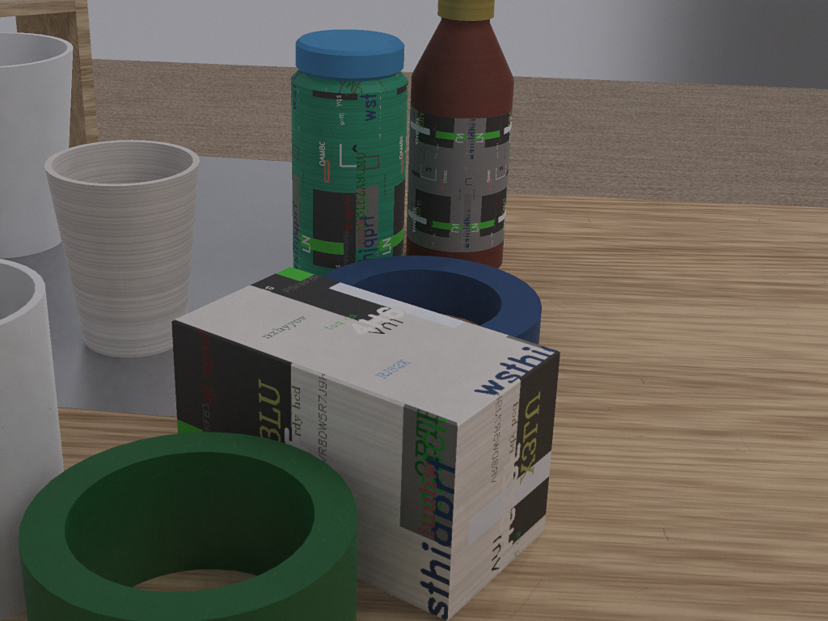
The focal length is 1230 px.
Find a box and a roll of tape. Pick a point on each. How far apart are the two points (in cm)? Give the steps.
Box: pixel (386, 421), depth ≈ 39.6 cm
Roll of tape: pixel (190, 527), depth ≈ 42.5 cm
Offset across the image ≈ 7.9 cm
Depth offset = 42.5 - 39.6 = 2.9 cm
Straight-line distance = √(offset across the image² + depth offset²) = √(7.9² + 2.9²) = 8.4 cm
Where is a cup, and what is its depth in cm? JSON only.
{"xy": [126, 239], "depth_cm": 54.8}
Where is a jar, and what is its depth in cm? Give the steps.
Location: (348, 148)
Edges: (349, 29), (349, 264)
Size in the image = 264 - 29 = 235 px
Actual size ≈ 12.1 cm
Distance = focal length × actual size / size in the image = 1230 × 12.1 / 235 = 63.3 cm
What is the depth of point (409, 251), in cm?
69.5
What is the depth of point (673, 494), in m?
0.486
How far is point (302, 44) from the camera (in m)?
0.610
